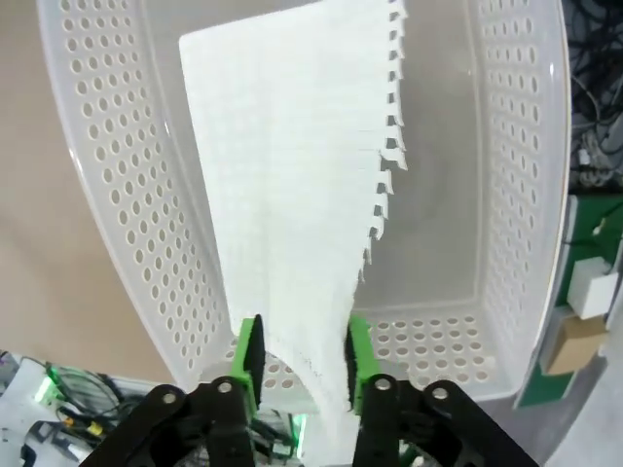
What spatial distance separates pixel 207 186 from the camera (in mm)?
216

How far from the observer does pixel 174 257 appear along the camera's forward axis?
21.2cm

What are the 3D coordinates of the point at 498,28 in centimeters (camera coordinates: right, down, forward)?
(8.4, -9.6, 12.2)

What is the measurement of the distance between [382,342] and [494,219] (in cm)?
10.7

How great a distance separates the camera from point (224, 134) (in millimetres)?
197

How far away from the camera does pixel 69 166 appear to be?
0.750 feet

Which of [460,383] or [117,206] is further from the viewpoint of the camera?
[460,383]

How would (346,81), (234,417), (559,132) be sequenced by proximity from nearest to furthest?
(234,417)
(559,132)
(346,81)

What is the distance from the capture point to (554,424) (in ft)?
4.412

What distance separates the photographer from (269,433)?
0.601 m

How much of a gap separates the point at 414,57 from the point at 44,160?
285 mm

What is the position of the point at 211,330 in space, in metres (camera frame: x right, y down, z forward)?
(-0.073, 0.064, 0.246)

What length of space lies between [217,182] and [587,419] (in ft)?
6.401

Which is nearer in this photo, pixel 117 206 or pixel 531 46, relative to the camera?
pixel 531 46

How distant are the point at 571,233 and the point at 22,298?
4.149 feet

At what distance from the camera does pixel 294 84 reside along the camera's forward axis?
0.172 metres

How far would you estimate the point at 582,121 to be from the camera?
0.828 m

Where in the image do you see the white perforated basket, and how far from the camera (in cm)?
(118, 195), 16.6 cm
